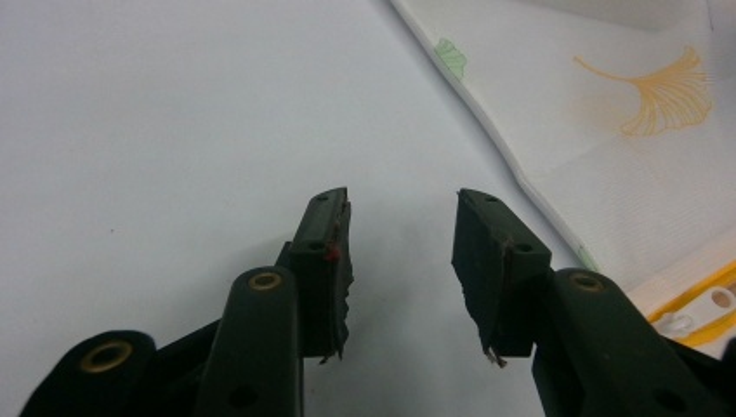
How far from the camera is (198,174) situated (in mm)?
152

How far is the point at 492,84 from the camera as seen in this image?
181mm

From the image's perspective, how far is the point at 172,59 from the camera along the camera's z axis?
7.16 inches

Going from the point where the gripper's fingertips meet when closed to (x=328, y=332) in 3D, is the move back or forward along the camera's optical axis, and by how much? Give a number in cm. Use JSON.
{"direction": "back", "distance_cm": 3.5}

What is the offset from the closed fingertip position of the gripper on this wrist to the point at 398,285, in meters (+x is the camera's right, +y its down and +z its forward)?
(0.001, 0.020, 0.020)

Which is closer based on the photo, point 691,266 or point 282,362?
point 282,362

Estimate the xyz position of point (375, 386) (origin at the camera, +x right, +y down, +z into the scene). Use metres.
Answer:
(0.002, 0.056, 0.118)

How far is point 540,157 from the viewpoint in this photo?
0.533 feet

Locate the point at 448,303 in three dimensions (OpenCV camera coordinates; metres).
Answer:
(0.028, 0.033, 0.132)

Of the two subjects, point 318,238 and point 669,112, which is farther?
point 669,112

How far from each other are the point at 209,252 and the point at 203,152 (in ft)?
0.152

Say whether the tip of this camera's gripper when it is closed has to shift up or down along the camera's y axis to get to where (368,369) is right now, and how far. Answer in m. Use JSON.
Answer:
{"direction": "down", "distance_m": 0.044}

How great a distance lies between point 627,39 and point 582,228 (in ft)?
0.423

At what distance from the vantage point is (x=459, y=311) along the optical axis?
0.130 m

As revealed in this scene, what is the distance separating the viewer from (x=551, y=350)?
0.222 ft

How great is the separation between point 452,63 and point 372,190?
0.082 m

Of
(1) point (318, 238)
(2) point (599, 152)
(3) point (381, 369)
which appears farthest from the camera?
(2) point (599, 152)

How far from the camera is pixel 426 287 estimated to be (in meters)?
0.134

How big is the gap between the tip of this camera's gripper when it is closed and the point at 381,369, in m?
0.045

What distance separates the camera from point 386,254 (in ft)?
0.457

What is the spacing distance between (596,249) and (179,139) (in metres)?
0.174

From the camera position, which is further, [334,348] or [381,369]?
[381,369]

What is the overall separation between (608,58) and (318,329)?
20.8cm

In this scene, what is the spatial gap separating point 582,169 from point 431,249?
3.06 inches

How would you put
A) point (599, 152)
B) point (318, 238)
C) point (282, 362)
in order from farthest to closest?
point (599, 152) > point (318, 238) > point (282, 362)

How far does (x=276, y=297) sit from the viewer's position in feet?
0.220

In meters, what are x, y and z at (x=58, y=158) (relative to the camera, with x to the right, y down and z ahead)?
(-0.126, -0.020, 0.152)
